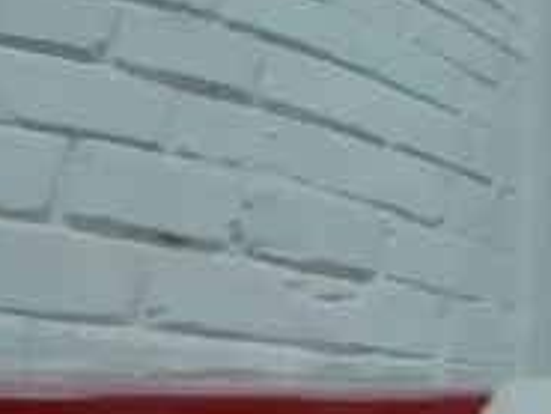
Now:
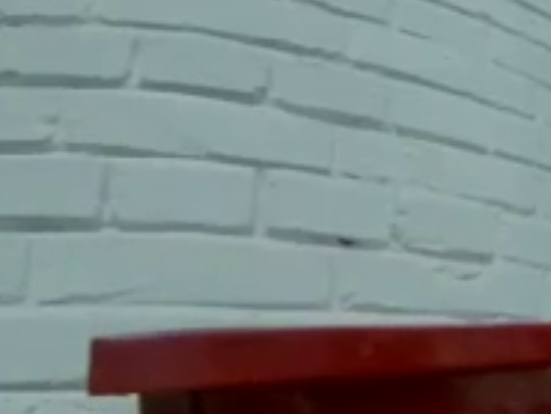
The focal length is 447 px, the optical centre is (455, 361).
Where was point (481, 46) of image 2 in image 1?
[399, 23]
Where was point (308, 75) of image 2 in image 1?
[163, 33]
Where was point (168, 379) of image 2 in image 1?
moved
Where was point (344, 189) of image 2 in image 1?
[178, 171]
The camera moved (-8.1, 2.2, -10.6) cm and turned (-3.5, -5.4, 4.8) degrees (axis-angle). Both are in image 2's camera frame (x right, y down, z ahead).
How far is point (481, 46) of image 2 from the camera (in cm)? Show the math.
Same point in image 1: (399, 23)
Lens distortion: too large to triangulate
Depth by eye ≈ 47.7 cm
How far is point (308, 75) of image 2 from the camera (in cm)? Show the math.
Same point in image 1: (163, 33)
Lens distortion: too large to triangulate
Depth by eye ≈ 37.6 cm
